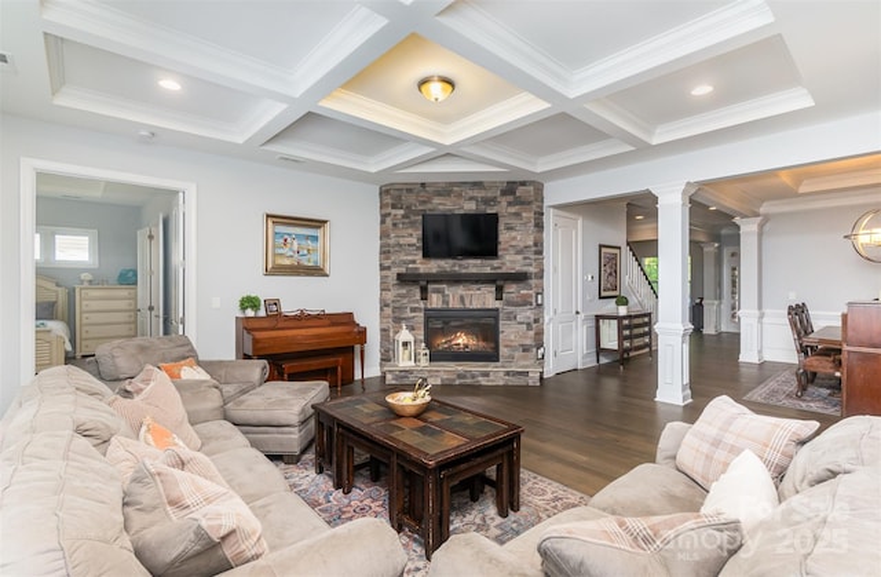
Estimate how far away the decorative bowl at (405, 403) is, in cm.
257.2
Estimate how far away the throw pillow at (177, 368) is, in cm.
320.1
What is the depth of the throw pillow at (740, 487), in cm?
126.4
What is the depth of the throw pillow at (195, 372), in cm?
321.9
